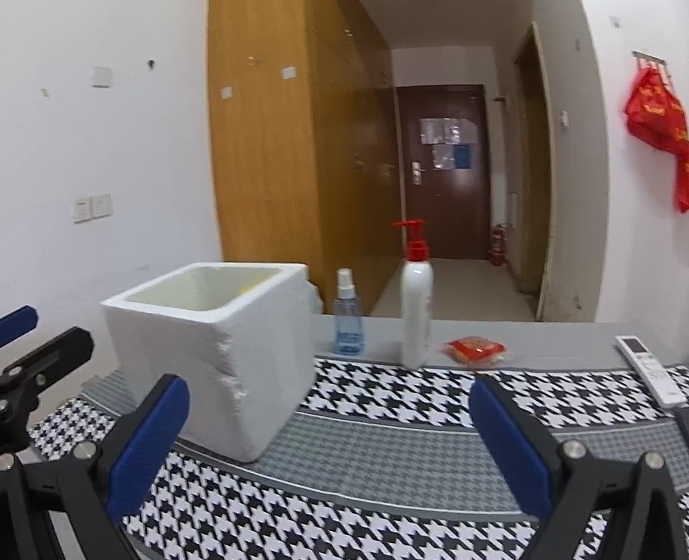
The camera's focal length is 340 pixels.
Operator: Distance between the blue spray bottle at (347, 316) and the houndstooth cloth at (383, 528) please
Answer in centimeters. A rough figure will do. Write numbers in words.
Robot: Thirty-one centimetres.
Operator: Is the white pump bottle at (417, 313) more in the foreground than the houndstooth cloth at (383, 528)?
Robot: No.
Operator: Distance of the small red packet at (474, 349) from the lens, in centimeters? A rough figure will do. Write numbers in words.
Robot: Forty-four centimetres.
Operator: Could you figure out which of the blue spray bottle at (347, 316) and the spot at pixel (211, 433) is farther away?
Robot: The blue spray bottle at (347, 316).
